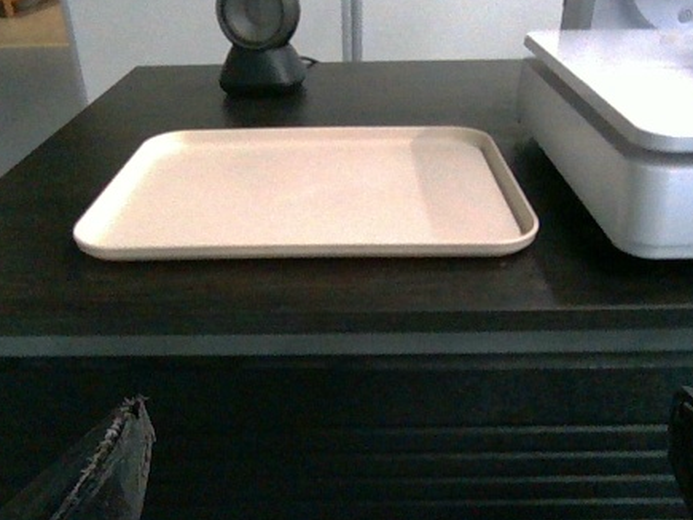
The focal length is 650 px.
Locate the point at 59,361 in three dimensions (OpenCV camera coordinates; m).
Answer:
(-0.170, 0.060, 0.379)

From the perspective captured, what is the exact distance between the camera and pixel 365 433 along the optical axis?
38.9 centimetres

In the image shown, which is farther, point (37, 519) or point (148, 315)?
point (148, 315)

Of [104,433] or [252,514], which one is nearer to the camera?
[104,433]

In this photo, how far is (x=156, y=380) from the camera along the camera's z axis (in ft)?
1.24

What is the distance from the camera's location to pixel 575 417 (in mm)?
382

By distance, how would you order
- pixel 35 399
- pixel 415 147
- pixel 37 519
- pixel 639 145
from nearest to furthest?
pixel 37 519
pixel 639 145
pixel 35 399
pixel 415 147

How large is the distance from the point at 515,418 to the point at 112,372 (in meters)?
0.24

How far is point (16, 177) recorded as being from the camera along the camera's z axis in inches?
21.19

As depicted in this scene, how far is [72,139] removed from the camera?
62.1 cm

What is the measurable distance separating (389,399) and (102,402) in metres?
0.17

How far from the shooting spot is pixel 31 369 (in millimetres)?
379

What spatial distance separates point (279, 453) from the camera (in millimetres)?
397

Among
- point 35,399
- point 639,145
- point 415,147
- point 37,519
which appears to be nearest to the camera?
point 37,519

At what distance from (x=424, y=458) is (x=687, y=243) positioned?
19.8 cm

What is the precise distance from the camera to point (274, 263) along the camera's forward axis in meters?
0.40

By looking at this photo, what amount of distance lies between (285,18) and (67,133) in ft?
0.85

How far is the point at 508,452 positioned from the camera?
39.5 cm

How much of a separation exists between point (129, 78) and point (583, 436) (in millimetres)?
676

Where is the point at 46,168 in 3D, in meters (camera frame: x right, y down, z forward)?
(-0.259, -0.080, 0.556)

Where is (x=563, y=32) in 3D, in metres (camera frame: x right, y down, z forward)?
(0.190, -0.200, 0.563)

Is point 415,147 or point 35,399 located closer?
point 35,399

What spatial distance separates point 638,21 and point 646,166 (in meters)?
0.37
